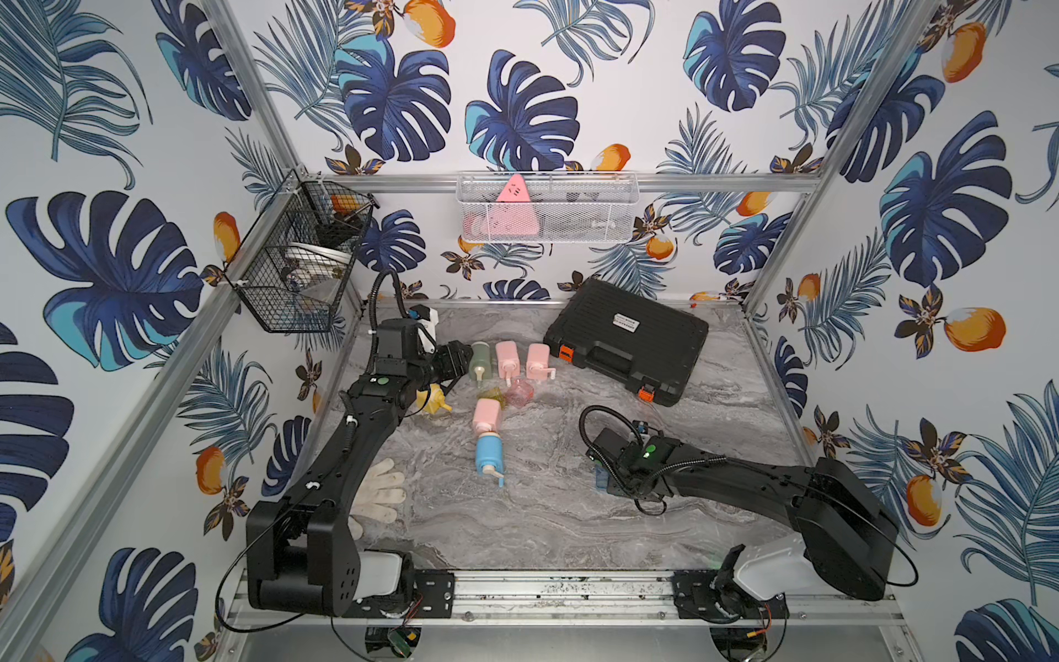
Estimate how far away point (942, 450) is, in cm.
66.9
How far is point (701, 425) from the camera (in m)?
0.99
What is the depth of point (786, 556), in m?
0.54
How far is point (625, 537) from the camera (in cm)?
83.3
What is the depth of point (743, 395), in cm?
104.1
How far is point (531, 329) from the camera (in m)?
1.19
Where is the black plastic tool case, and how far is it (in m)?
(666, 347), 1.049 m
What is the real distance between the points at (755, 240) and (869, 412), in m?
0.51
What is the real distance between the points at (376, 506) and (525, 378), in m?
0.45
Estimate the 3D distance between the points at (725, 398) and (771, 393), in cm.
14.2
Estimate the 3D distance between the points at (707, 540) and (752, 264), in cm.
77.6
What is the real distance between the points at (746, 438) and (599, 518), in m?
0.40
